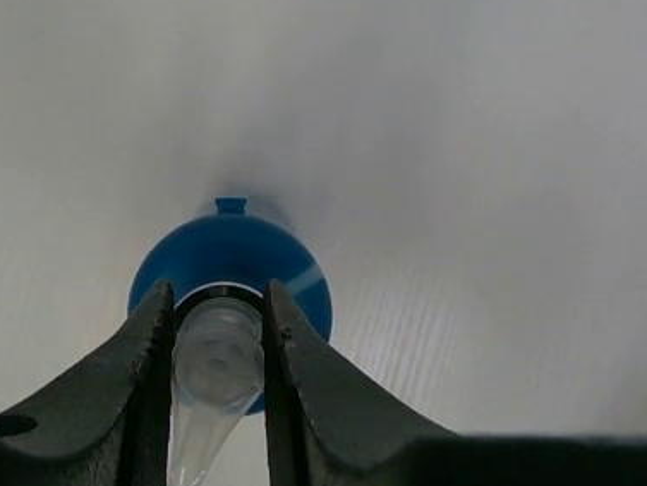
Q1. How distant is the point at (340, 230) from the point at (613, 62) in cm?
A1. roughly 15.4 centimetres

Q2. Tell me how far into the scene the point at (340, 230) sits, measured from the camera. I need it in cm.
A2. Looks like 32.2 centimetres.

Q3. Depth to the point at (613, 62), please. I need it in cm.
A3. About 33.5 centimetres from the camera.

